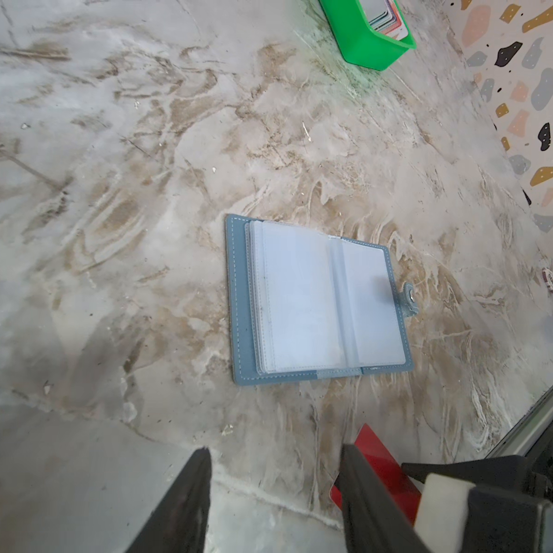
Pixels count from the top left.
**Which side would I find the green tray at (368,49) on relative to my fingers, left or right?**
right

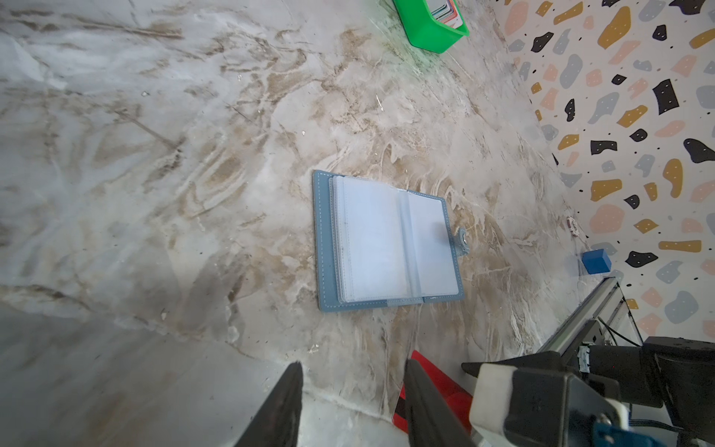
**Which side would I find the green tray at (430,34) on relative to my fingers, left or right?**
right

